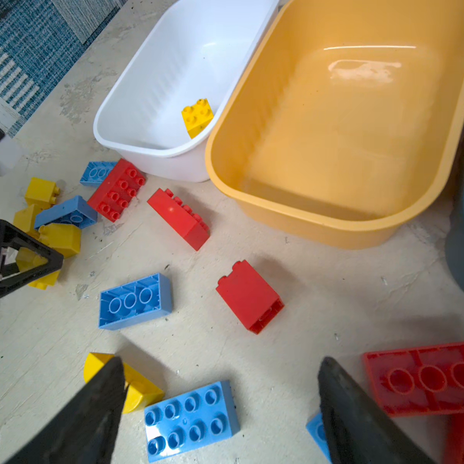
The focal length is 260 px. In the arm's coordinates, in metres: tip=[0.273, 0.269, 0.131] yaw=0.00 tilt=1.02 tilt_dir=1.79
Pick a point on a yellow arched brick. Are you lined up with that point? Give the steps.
Yellow arched brick: at (135, 386)
Where the gripper would land, going straight down: (275, 385)
Error right in the image ≈ -0.104 m
Error up in the image ≈ -0.001 m
Image right, in the arm's axes = (cos(yaw), sin(yaw)) = (cos(0.00), sin(0.00)) = (1.000, 0.000)
Image up, in the arm's axes = (-sin(yaw), cos(yaw)) = (0.000, 1.000)
Move = error right * image right + error up * image up = -0.104 * (1.000, 0.000) + (-0.001) * (0.000, 1.000) = (-0.104, -0.001) m
Goal = tip + move = (0.273, 0.269) + (-0.104, -0.001) = (0.169, 0.268) m
Length of the move = sqrt((-0.104)^2 + (-0.001)^2) = 0.104 m
Lined up (within 0.02 m)? 0.104 >= 0.02, so no
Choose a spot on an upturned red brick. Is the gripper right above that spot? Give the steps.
Upturned red brick: at (437, 376)
Where the gripper would land, going straight down: (275, 385)
Error right in the image ≈ 0.097 m
Error up in the image ≈ 0.004 m
Image right, in the arm's axes = (cos(yaw), sin(yaw)) = (cos(0.00), sin(0.00)) = (1.000, 0.000)
Image up, in the arm's axes = (-sin(yaw), cos(yaw)) = (0.000, 1.000)
Move = error right * image right + error up * image up = 0.097 * (1.000, 0.000) + 0.004 * (0.000, 1.000) = (0.097, 0.004) m
Goal = tip + move = (0.273, 0.269) + (0.097, 0.004) = (0.370, 0.273) m
Length of the move = sqrt(0.097^2 + 0.004^2) = 0.097 m
Lined up (within 0.02 m)? 0.097 >= 0.02, so no
